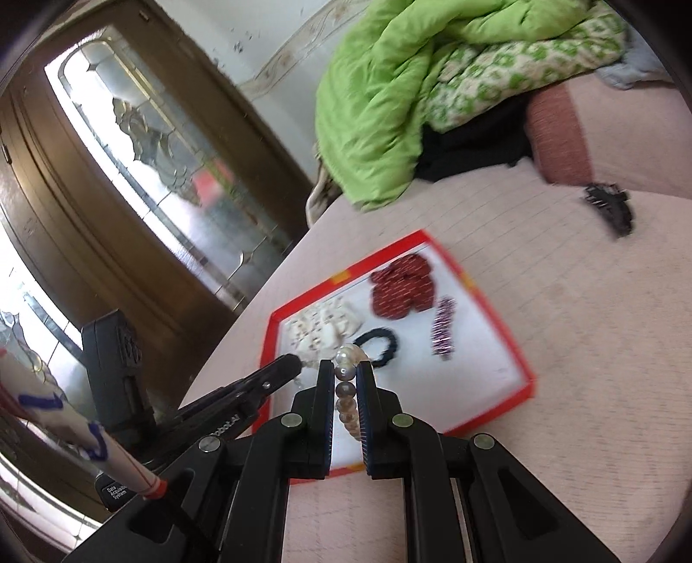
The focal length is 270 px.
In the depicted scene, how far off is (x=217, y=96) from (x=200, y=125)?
0.152 metres

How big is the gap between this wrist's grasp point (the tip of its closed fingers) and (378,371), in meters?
0.134

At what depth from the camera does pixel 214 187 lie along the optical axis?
0.793 meters

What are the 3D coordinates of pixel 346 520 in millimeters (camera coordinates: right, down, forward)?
(4, 182, 163)

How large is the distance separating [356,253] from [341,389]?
35.4 centimetres

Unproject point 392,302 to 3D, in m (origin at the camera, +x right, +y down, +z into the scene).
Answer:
(0.053, 0.004, 0.279)

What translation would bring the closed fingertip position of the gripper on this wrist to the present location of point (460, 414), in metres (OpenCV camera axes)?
(0.094, 0.055, 0.054)

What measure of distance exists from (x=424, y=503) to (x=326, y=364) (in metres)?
0.077

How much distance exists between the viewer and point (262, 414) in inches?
10.82

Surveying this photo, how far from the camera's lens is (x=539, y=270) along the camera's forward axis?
230 mm

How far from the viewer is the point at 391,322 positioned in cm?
29.1

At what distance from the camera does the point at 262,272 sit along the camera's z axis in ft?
3.137

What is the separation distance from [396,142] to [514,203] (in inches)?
10.00

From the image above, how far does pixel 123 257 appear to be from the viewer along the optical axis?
1.978ft

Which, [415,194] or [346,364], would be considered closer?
[346,364]

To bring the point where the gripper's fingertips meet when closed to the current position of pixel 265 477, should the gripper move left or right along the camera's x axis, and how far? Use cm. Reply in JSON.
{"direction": "left", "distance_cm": 2.0}

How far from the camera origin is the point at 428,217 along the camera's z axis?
39.8cm

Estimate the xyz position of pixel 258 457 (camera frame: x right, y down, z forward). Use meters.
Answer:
(-0.023, 0.043, 0.061)

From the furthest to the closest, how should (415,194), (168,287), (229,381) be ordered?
(168,287)
(415,194)
(229,381)

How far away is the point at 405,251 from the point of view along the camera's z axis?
1.189 ft

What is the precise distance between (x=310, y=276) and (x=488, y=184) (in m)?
0.358

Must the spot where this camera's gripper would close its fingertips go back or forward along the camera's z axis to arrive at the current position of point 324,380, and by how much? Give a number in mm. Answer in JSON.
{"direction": "back", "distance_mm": 25}

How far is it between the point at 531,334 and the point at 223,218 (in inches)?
36.23

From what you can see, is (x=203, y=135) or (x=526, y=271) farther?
(x=203, y=135)

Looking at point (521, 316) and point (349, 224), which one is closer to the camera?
point (521, 316)

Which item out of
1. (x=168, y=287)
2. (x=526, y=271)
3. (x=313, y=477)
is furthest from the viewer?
(x=168, y=287)

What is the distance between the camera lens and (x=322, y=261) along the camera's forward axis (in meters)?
0.499
